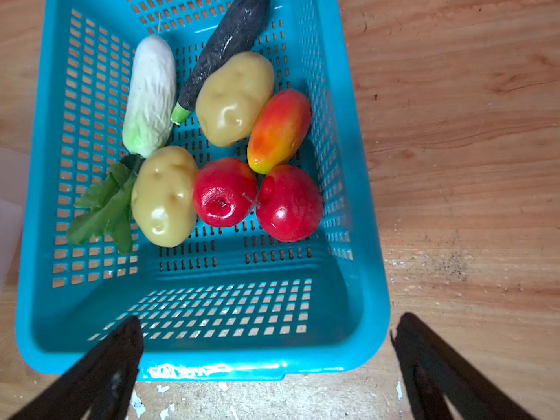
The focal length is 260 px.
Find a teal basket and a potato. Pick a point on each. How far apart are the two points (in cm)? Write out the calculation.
Teal basket: pixel (249, 307), depth ≈ 20.9 cm
Potato: pixel (163, 188), depth ≈ 25.0 cm
Gap across the image ≈ 12.1 cm
Depth gap = 25.0 - 20.9 = 4.1 cm
Straight-line distance = √(gap across the image² + depth gap²) = √(12.1² + 4.1²) = 12.8 cm
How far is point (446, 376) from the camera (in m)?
0.069
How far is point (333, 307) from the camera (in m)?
0.181
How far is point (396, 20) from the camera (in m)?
0.279
